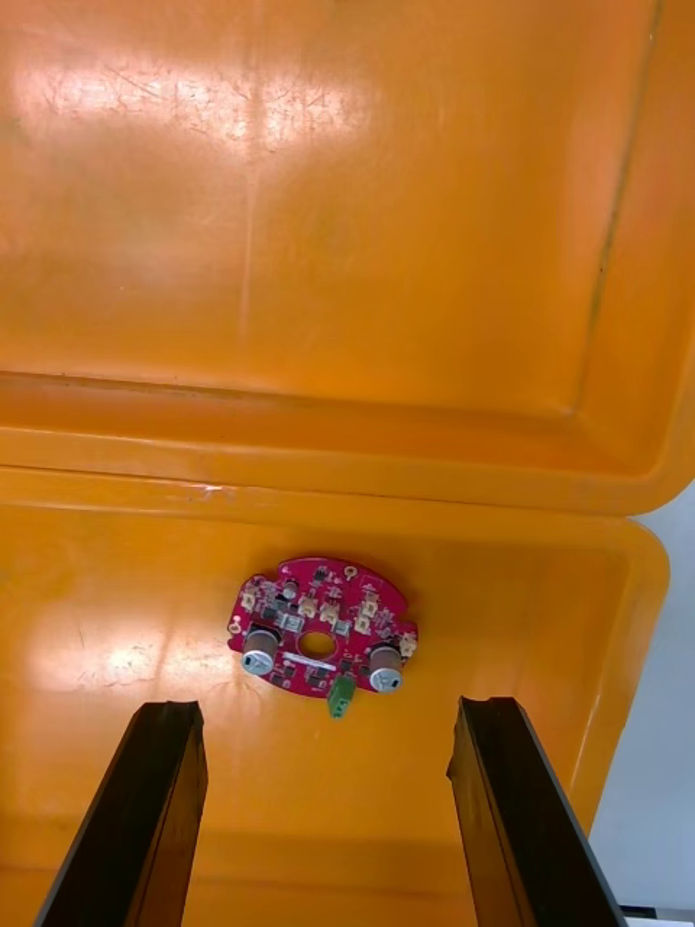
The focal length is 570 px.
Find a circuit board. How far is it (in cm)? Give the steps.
Position in the image: (355, 623)
Edge pixels: (234, 610), (415, 646)
Size in the image = √((415 - 234)² + (646 - 610)²) = 185 px
Actual size ≈ 9.1 cm
Distance from the camera = focal length · actual size / size in the image = 570 · 9.1 / 185 = 28.0 cm
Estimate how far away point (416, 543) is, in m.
0.279
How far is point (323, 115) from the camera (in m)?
0.225
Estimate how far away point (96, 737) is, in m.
0.317
